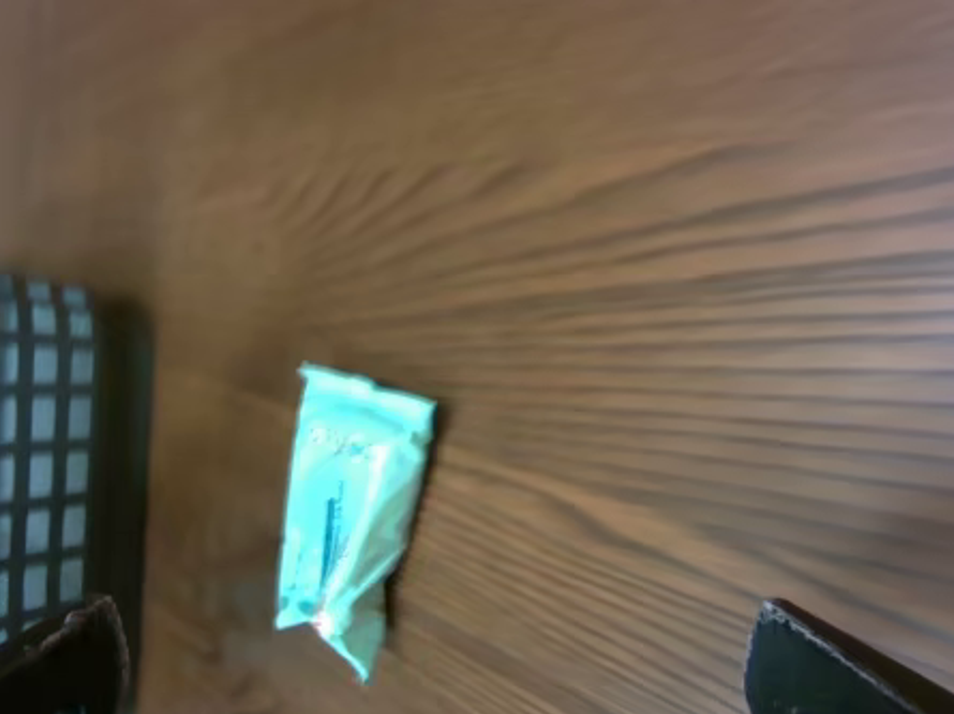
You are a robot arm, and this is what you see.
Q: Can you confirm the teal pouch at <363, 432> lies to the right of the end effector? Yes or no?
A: No.
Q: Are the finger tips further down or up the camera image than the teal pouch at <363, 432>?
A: Down.
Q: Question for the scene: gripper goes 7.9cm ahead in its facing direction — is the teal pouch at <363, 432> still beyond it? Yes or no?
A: Yes.
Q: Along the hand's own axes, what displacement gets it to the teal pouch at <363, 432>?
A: 3.0cm to the left, 7.3cm down, 19.3cm forward.
